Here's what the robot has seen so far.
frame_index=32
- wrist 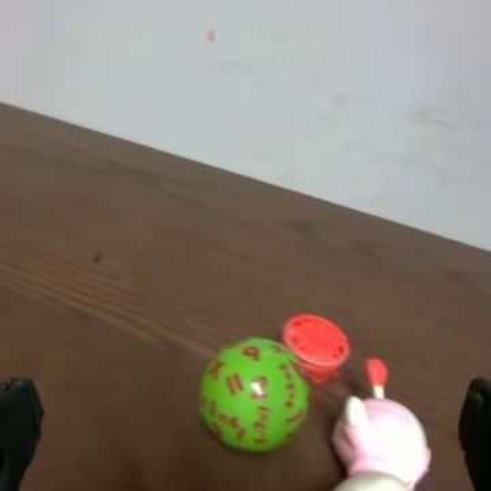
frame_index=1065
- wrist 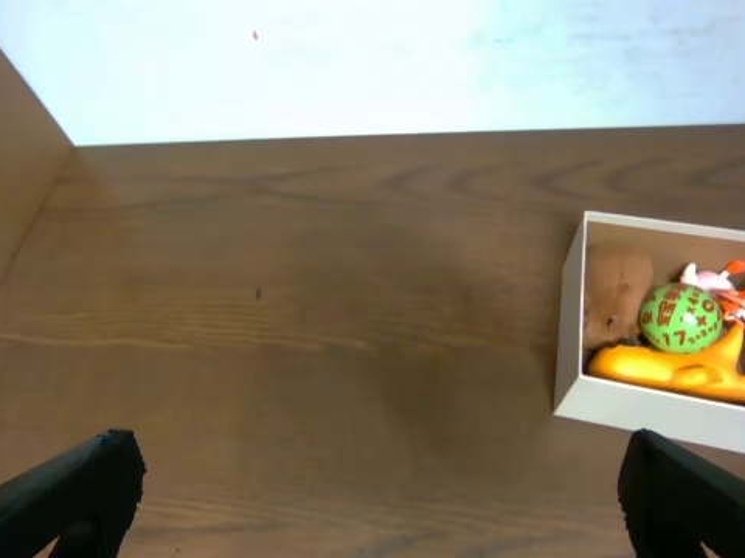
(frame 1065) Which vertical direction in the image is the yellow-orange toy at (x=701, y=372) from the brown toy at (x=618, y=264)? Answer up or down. Down
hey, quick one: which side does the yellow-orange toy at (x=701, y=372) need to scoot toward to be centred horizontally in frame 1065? Left
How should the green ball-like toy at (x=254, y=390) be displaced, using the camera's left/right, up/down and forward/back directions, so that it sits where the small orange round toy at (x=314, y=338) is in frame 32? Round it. Right: 5 cm, up: 1 cm, forward: 10 cm
